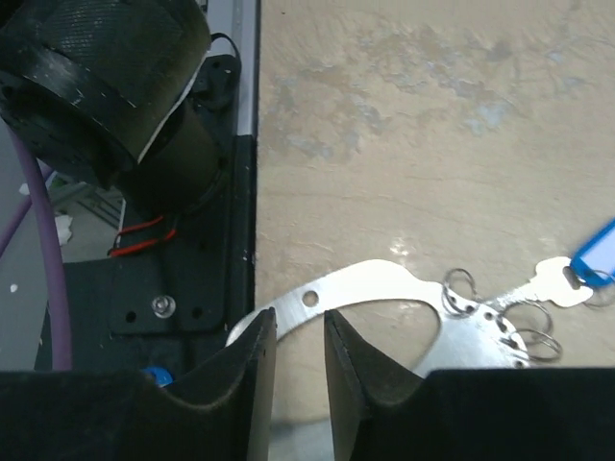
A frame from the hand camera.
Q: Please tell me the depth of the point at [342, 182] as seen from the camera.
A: 10.2 inches
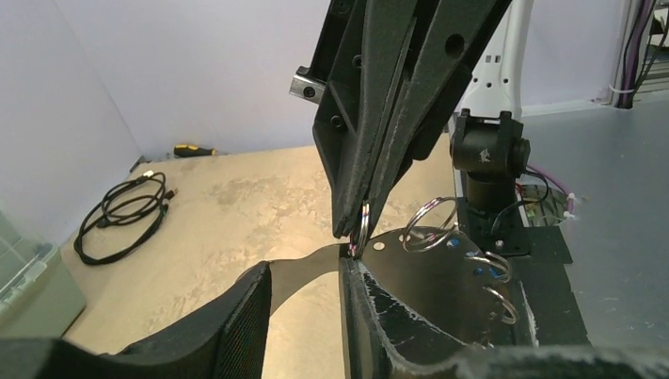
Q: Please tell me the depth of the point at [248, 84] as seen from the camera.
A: 33.4 inches
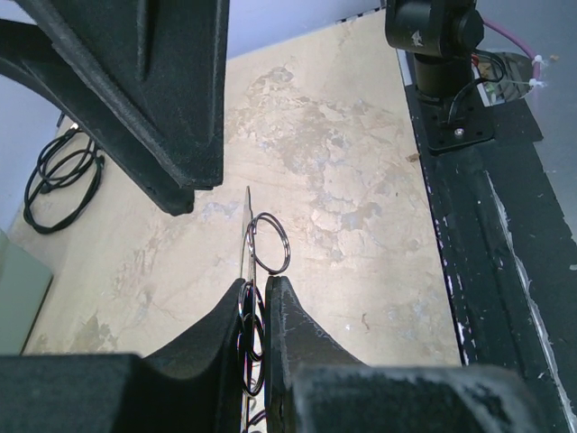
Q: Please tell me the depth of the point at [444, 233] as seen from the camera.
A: 15.6 inches
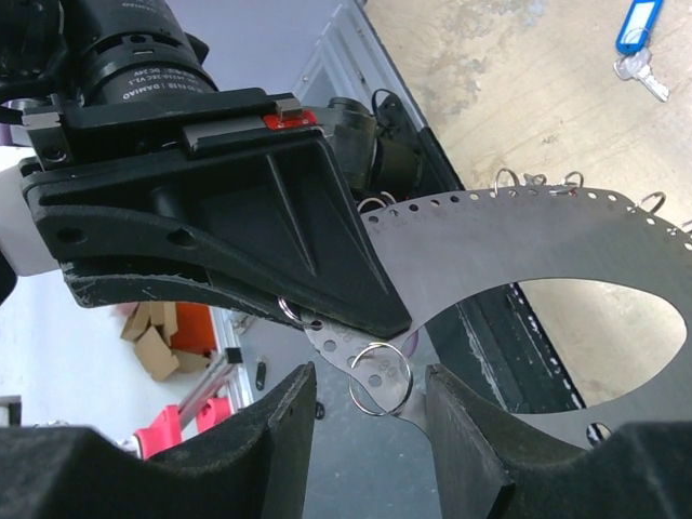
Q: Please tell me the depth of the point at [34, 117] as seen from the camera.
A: 5.8 inches
